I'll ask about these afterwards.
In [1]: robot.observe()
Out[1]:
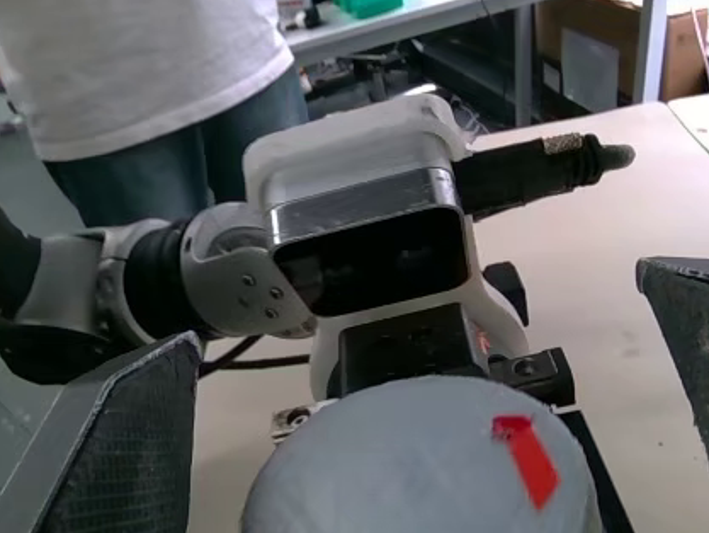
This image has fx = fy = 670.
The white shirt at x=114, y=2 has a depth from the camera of 84.0 cm.
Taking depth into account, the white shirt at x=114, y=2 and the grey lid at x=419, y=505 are 89.6 cm apart.
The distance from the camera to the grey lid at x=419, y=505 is 7.6 cm.
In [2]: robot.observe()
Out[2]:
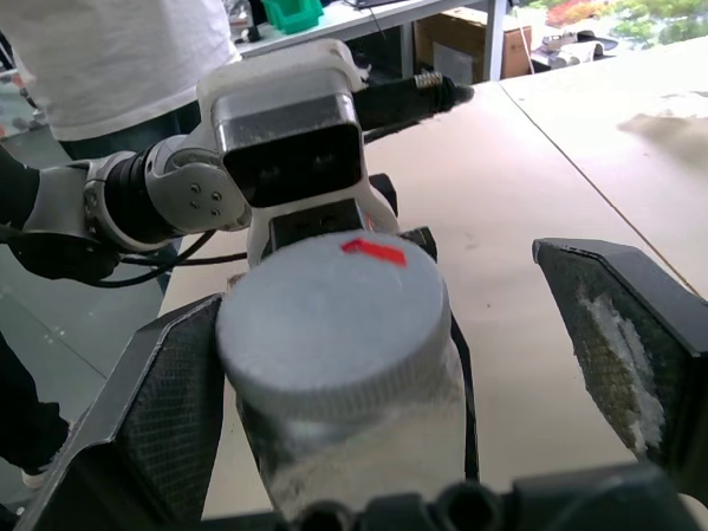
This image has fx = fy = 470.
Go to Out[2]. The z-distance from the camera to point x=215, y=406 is 8.3 cm.
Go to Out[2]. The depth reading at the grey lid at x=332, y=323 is 8.9 cm.
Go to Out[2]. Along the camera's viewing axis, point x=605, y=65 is 65.4 cm out.
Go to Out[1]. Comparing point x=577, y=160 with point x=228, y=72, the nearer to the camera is point x=577, y=160.
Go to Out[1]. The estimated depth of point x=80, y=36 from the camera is 84.1 cm.
